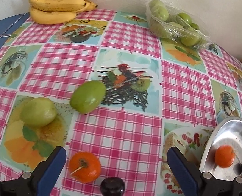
The camera sees the dark cherry at (112, 187) at a depth of 120 mm.
In this image, the depth of the tangerine at (85, 167) is roughly 119 mm.
Measured from the camera, the closer of the surface at (159, 31) and the surface at (118, 106) is the surface at (118, 106).
Comparing how far the surface at (25, 165) and the surface at (157, 47) are from the camera, the farther is the surface at (157, 47).
Measured point to point, the tangerine at (85, 167) and the dark cherry at (112, 187) are 39 mm apart.
The surface at (125, 72) has a depth from the camera of 225 mm.
